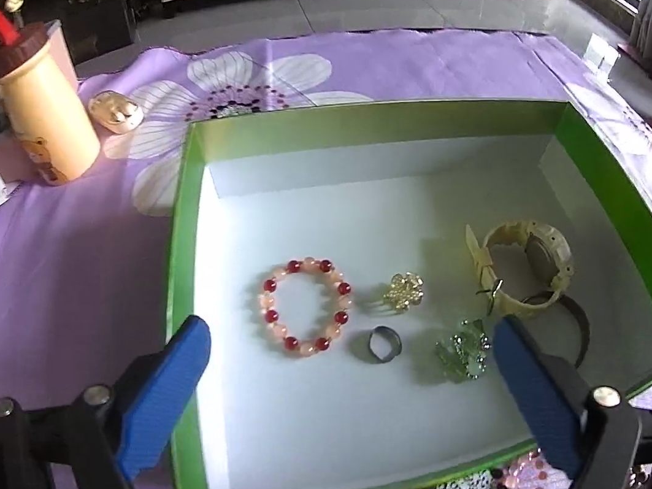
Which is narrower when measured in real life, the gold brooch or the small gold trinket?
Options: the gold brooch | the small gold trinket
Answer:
the gold brooch
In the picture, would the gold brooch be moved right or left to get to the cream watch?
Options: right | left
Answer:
right
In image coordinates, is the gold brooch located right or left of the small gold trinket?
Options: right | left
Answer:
right
